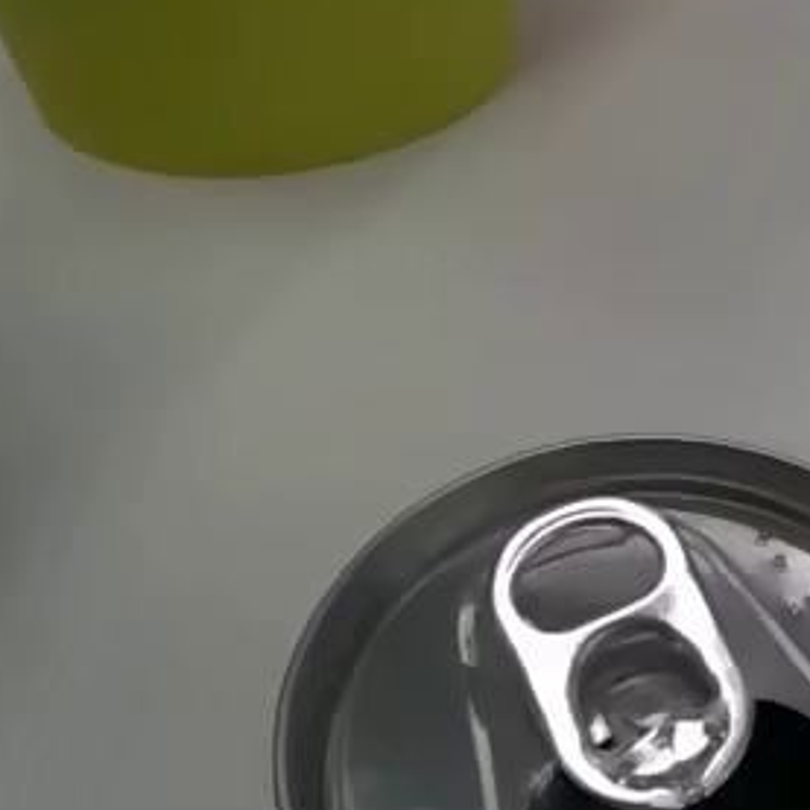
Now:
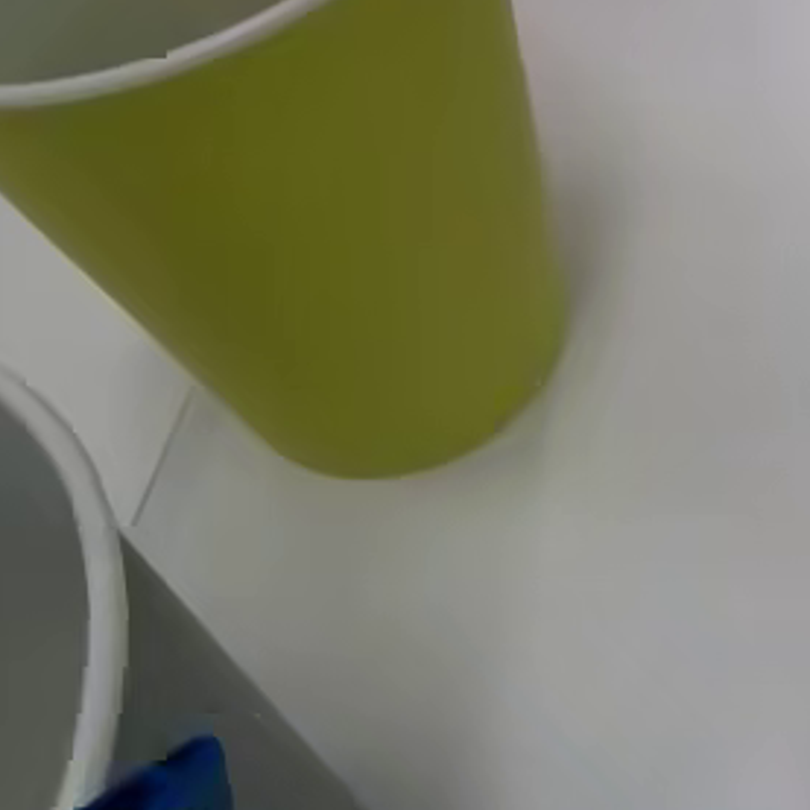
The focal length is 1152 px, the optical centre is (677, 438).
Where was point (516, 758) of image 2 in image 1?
[117, 505]
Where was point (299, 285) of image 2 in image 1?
out of view
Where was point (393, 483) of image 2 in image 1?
[176, 174]
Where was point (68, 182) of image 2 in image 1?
out of view
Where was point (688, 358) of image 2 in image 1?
[638, 141]
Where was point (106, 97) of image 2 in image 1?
out of view
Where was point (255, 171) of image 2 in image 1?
out of view
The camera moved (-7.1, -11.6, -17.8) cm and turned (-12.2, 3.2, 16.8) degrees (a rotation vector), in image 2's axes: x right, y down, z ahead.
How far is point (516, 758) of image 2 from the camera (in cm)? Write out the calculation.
In image 1: (117, 505)
Lens distortion: small
Corrected for the turn = (117, 505) rotated by (12.2, -3.2, -16.8) degrees = (48, 434)
Parallax in x = 48 − 516 = -468 px
Pixels from centre = 48 − 677 = -629 px
Depth = (focal length × move right − pixels from centre × move ahead) ÷ parallax = (1152 × (-7.1) − (-629) × (-17.8)) ÷ (-468) = (-8179.2 − 11196.2) ÷ (-468) = -19375.4 ÷ (-468) = 41.4 cm
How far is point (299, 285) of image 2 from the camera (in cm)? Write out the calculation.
In image 1: out of view, so can't triangulate
Depth ≈ 36.7 cm
